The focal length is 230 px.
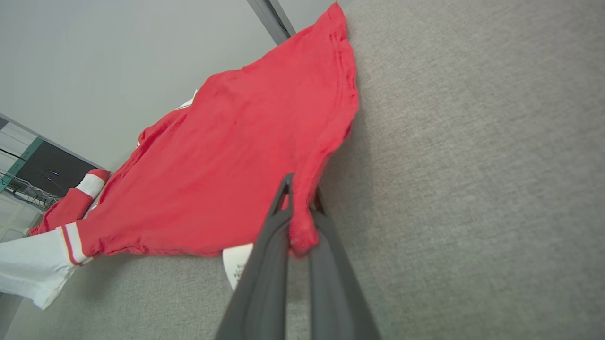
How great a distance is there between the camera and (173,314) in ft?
0.58

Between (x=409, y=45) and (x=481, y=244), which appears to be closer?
(x=481, y=244)

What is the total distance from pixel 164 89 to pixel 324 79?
73.3 centimetres

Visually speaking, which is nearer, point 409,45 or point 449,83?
point 449,83

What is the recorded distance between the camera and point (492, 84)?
0.458 ft

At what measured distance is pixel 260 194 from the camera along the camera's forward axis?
174mm

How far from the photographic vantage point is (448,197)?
122 mm

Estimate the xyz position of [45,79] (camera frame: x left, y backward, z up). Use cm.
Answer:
(81.7, -69.4, 27.9)

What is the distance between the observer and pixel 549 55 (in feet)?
0.42

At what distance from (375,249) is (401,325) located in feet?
0.12

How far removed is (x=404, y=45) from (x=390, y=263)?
18.1 cm

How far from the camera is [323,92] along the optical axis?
195mm

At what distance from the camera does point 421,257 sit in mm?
116

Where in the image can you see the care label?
(236, 264)

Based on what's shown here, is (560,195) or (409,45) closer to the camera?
(560,195)

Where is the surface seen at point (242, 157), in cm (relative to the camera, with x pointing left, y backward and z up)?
(5.3, -20.9, 0.8)

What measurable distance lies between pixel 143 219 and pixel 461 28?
1.064ft

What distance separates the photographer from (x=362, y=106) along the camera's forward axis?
0.18m
